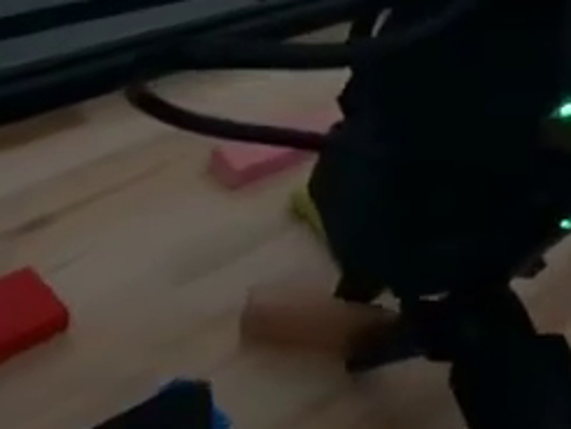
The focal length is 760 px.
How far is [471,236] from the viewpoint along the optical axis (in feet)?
0.870

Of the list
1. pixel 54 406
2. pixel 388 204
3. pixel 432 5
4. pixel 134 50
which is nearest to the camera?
pixel 432 5

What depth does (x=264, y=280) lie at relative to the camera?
1.302 ft

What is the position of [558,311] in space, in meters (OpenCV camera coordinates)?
(0.163, 0.057, 0.433)

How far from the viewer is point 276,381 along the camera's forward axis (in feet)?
1.168

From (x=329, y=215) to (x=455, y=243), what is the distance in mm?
48

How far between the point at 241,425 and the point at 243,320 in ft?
0.186

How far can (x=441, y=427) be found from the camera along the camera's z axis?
35.9 cm

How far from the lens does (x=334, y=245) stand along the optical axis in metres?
0.281

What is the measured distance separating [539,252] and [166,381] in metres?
0.173

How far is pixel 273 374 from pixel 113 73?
20.8 centimetres

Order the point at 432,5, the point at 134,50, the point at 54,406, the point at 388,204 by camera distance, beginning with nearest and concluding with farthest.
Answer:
1. the point at 432,5
2. the point at 388,204
3. the point at 54,406
4. the point at 134,50

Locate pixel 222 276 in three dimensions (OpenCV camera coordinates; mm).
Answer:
(-31, 32, 391)

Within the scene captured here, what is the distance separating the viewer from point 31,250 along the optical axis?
1.231ft

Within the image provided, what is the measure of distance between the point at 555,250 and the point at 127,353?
27.6 cm

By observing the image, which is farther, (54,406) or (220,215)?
(220,215)

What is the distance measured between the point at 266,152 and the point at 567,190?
22.1 cm

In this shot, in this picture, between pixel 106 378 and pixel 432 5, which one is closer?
pixel 432 5

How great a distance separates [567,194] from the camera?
0.840ft

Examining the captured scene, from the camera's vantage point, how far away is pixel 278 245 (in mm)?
414

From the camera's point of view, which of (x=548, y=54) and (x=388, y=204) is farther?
(x=388, y=204)

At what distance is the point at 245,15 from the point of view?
52.9 centimetres

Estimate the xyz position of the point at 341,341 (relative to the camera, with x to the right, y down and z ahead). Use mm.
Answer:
(29, 64, 378)
